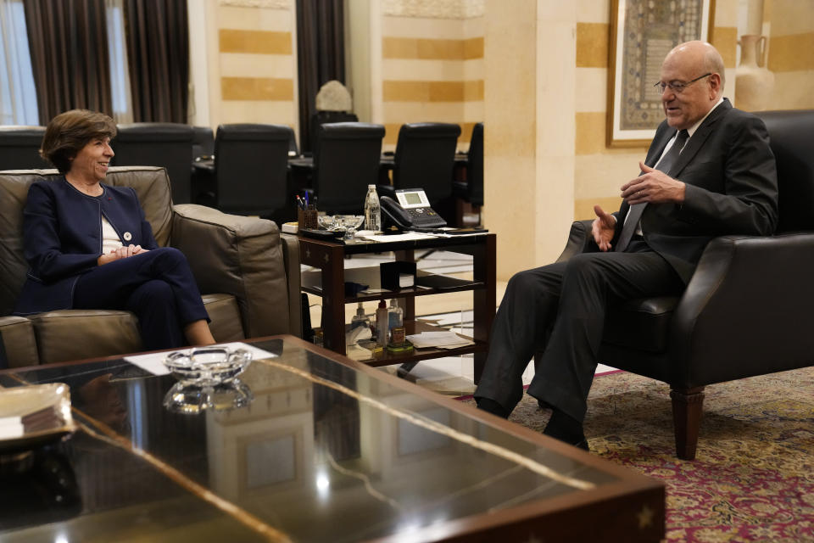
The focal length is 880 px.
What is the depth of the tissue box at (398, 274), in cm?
328.5
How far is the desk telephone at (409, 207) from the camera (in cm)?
348.2
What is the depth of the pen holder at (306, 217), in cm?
336.9
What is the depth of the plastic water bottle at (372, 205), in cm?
345.5
